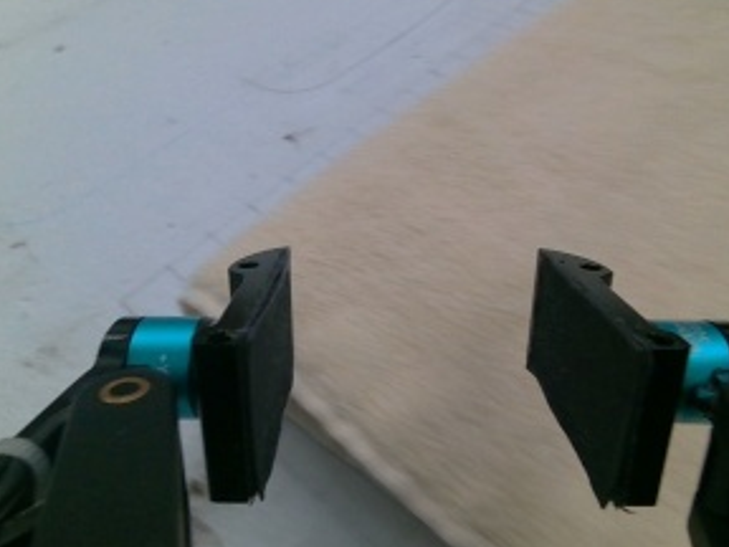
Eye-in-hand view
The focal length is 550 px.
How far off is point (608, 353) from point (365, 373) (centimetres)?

Close to 9.8 cm.

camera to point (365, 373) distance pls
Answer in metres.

Maybe 0.169 m.

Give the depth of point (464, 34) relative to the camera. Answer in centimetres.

28.8 cm from the camera.

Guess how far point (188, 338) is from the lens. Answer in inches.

About 3.1 in from the camera.

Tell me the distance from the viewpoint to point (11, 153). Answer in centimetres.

23.7 cm, roughly.

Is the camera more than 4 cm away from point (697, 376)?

yep

